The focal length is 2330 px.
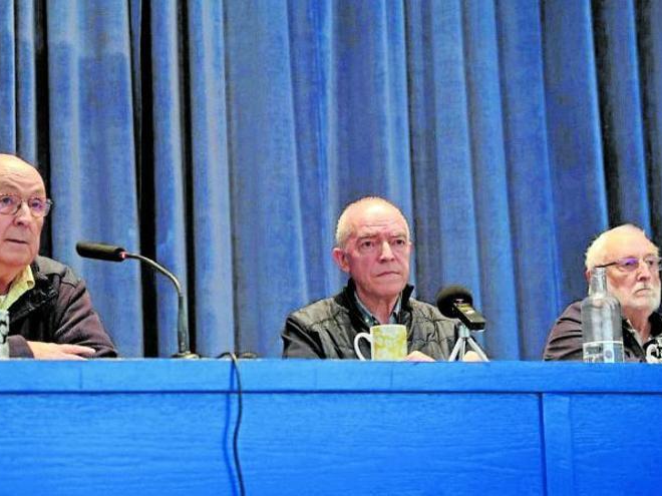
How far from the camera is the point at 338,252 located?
20.5 ft

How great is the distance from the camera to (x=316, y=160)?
6783 millimetres

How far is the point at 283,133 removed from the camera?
21.7 feet

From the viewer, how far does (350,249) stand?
617 centimetres

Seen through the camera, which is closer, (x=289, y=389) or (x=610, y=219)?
(x=289, y=389)

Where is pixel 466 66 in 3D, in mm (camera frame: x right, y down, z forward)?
(425, -568, 7282)

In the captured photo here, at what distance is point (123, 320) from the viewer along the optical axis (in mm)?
6140

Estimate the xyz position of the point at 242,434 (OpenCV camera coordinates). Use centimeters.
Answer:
(-12, 25, 310)

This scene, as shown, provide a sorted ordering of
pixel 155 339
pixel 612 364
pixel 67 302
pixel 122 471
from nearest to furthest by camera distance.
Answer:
pixel 122 471 < pixel 612 364 < pixel 67 302 < pixel 155 339

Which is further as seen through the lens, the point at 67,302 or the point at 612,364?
the point at 67,302

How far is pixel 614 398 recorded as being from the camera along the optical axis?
3550 millimetres

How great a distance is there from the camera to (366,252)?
20.0 ft

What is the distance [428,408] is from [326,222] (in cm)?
345

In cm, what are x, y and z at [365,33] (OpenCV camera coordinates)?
(10, -65, 702)

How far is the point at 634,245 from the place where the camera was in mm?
6575

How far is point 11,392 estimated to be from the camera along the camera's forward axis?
2.91 metres

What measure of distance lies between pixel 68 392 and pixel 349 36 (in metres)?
4.22

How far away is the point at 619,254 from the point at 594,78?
3.56 ft

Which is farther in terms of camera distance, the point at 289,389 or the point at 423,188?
the point at 423,188

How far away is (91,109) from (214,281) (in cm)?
57

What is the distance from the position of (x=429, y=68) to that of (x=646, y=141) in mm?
915

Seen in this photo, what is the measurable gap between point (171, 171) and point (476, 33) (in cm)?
141

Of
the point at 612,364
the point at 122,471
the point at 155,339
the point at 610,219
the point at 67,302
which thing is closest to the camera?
the point at 122,471
